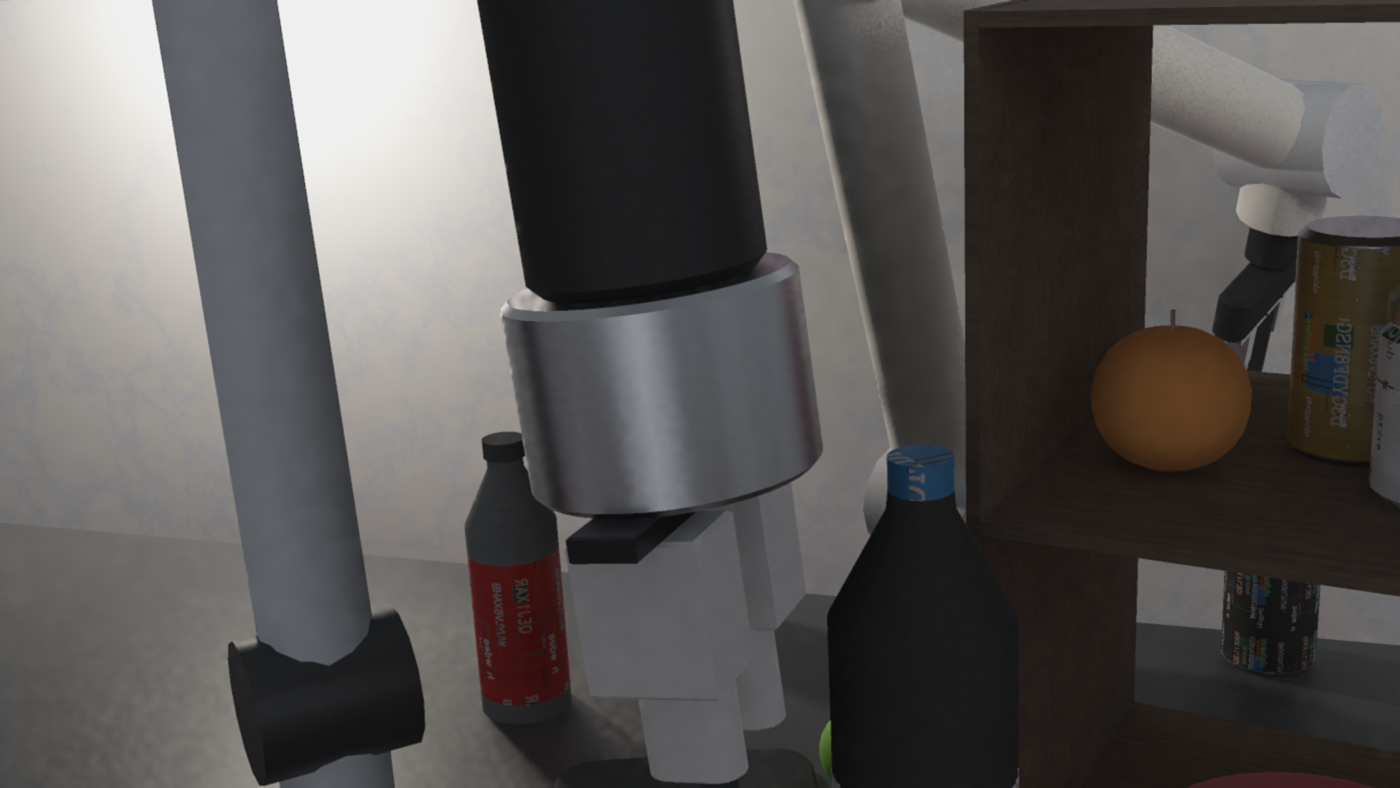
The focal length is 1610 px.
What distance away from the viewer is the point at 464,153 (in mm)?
1666

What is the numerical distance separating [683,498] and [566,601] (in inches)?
40.63

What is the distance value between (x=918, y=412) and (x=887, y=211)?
0.151 m

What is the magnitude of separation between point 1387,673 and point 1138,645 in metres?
0.174

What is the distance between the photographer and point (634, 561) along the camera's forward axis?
333 millimetres

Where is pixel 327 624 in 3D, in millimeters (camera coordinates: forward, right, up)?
(794, -184, -114)

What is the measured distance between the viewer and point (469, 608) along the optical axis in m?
1.351

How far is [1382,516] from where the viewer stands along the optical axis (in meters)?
0.776

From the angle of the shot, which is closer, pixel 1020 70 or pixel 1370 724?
pixel 1020 70

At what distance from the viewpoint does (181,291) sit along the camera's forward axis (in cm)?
183.0

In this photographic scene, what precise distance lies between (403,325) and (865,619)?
1.119 metres

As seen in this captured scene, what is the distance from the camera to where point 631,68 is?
32.6 centimetres

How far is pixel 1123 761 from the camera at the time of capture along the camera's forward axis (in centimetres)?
104.5

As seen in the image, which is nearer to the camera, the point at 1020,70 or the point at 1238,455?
the point at 1020,70

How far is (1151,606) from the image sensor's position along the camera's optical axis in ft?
5.146

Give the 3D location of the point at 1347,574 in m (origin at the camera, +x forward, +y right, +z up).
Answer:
(0.714, 0.287, -0.080)

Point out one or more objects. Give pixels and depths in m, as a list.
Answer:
- can [1339,334]: 0.824 m

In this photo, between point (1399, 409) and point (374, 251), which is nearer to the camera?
point (1399, 409)
